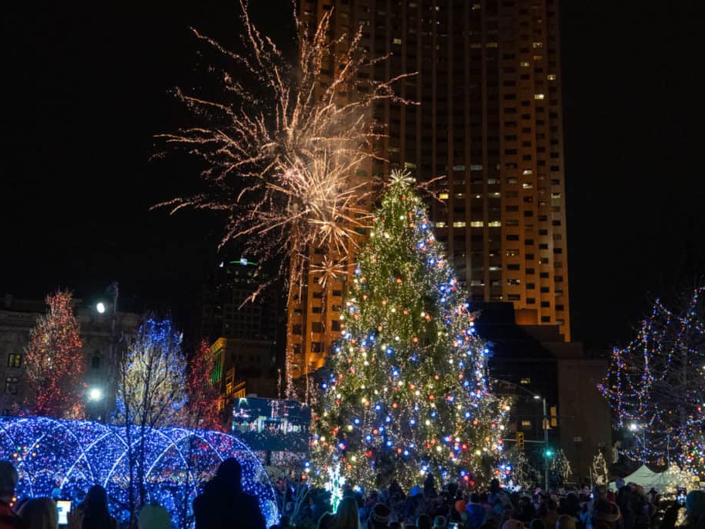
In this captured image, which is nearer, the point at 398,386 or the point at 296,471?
the point at 398,386

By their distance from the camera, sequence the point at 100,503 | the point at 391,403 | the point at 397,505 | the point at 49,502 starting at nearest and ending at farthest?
the point at 49,502 < the point at 100,503 < the point at 397,505 < the point at 391,403

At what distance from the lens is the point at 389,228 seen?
2515 cm

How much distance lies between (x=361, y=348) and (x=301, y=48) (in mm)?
14226

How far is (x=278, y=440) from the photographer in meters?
31.4

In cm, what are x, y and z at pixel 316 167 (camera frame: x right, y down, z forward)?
(-131, -356, 2736)

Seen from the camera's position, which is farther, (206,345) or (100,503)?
(206,345)

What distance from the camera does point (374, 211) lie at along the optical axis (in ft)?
87.6

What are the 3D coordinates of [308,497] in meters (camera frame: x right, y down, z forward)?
(-1.12, 5.90, 18.81)

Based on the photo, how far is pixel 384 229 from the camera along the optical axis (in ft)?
82.7

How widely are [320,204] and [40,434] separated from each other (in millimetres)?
12921

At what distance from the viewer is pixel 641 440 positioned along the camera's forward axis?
3909 centimetres

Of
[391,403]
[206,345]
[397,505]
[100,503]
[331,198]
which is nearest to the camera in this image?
[100,503]

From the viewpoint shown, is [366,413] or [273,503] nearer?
[273,503]

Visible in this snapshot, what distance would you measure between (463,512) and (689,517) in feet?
21.7

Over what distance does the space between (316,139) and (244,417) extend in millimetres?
12294

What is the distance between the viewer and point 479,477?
78.6ft

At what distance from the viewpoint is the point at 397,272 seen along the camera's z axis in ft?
81.1

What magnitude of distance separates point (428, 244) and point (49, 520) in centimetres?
2109

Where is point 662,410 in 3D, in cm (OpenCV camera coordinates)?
(1183, 555, 2856)

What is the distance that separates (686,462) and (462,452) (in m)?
9.17

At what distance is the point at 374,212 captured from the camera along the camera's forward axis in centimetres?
2639

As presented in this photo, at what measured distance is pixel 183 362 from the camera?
53.6 m
